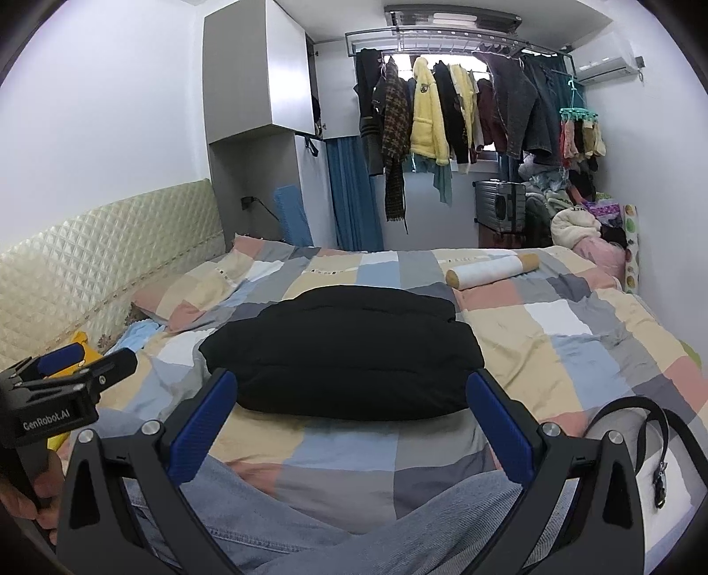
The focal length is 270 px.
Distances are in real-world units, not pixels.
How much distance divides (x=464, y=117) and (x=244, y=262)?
4.763ft

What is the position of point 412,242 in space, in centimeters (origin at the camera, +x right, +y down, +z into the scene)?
(63.0, -50.0, 267.5)

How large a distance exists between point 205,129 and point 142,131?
0.469 m

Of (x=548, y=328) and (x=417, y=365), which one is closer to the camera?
(x=417, y=365)

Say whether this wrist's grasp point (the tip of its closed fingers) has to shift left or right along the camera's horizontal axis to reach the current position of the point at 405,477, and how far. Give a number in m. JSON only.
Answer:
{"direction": "right", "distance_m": 0.079}

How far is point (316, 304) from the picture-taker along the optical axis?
59.2cm

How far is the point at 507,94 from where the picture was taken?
3.961 feet

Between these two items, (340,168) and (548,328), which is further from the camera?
(340,168)

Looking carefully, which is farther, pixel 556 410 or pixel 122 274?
pixel 122 274

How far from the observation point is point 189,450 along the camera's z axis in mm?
75

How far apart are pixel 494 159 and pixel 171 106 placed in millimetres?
2691

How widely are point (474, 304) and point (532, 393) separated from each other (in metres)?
0.372

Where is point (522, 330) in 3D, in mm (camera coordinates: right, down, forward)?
(439, 99, 589)

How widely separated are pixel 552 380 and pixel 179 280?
1294mm

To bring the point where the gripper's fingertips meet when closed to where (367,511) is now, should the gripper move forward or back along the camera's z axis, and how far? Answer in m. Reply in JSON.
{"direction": "forward", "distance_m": 0.148}

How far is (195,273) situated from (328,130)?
185.5 centimetres

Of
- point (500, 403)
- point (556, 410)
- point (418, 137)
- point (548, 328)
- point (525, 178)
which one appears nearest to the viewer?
point (500, 403)

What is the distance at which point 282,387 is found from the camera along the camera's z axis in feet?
1.365

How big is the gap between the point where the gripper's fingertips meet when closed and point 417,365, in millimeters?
301

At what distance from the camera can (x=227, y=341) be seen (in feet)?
1.564

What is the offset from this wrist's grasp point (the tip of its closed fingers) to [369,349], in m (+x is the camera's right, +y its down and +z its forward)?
(0.030, 0.054, 0.291)

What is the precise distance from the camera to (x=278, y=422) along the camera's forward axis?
1.460 feet

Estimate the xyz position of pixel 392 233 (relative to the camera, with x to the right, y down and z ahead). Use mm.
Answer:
(427, -582, 2674)

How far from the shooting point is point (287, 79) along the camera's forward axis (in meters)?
1.355

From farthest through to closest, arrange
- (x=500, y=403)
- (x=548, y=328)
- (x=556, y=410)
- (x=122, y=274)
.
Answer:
(x=122, y=274) > (x=548, y=328) > (x=556, y=410) > (x=500, y=403)

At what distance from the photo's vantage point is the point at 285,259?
1344 mm

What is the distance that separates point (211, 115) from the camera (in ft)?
4.164
